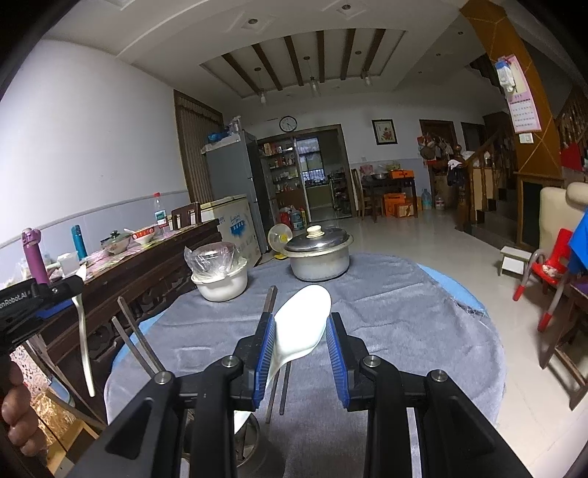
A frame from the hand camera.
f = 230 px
Operator: does point column 393, row 111 sit closer to the lens than point column 209, row 377 does
Robot: Nope.
Operator: What depth does the camera see point column 431, row 193 at in meters? Round it.
Robot: Estimated at 4.2 metres.
Operator: What's the depth to point column 242, row 313 in meters? Round it.
Robot: It's 0.5 metres away.
Operator: How far is it from point column 431, row 193 over to point column 134, row 107 in meters? Round it.
Robot: About 5.4 metres apart.
Operator: Report the depth value at point column 134, row 107. Use meters. Round it.
Robot: Looks like 1.4 metres.
Operator: Is the separation between point column 291, row 76 and the camera under 1.3 metres?
Robot: Nope.
